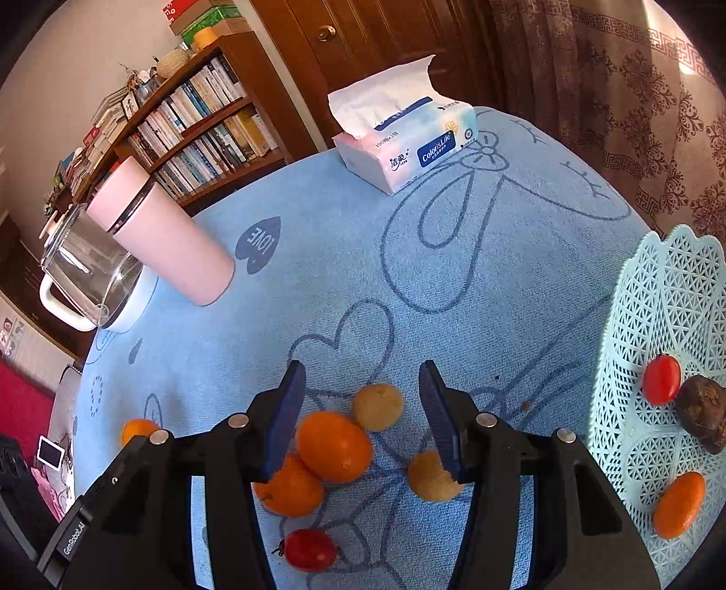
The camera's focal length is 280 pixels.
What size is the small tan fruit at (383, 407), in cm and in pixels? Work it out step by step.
Actual size ≈ 2.7 cm
Edge pixels: (352, 407), (404, 407)
Apparent size = 404 − 352 = 52 px
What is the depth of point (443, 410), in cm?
8.3
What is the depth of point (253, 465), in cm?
6.2
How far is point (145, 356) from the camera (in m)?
0.25
